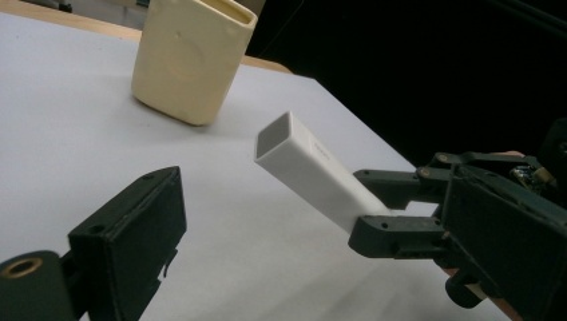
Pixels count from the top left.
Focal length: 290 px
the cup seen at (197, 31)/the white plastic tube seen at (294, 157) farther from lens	The cup
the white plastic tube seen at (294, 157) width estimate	2.2 centimetres
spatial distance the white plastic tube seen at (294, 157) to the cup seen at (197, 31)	16.8 centimetres
